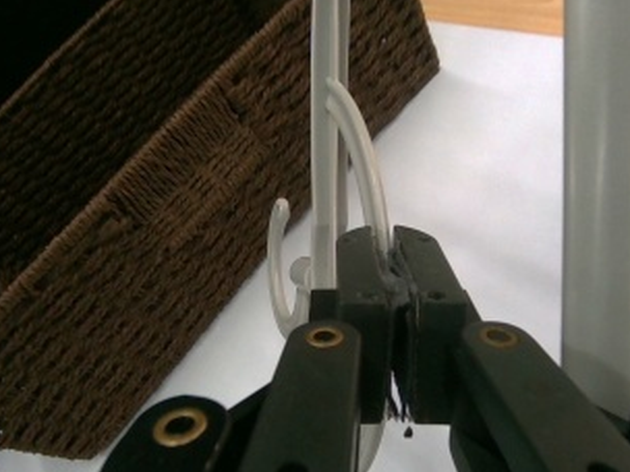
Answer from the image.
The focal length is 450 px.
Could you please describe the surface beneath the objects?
A flat white surface, with a wood-coloured area beyond it

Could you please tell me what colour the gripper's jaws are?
Black

Estimate how far from the lens the point at (589, 36) is.
In this image, the depth of the point at (589, 36) is roughly 0.069 meters.

Checking: how far is the point at (125, 30) from my camera right now?
In this image, the depth of the point at (125, 30) is roughly 0.437 meters.

Tell me how far into the scene the basket near (146, 230) sits, measured from the camera.
In camera coordinates, the basket near (146, 230) has a depth of 0.254 meters.

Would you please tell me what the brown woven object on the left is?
A basket

Who's farther from the camera here, the point at (519, 141) or the point at (27, 116)?
Of the two, the point at (519, 141) and the point at (27, 116), the farther is the point at (27, 116).

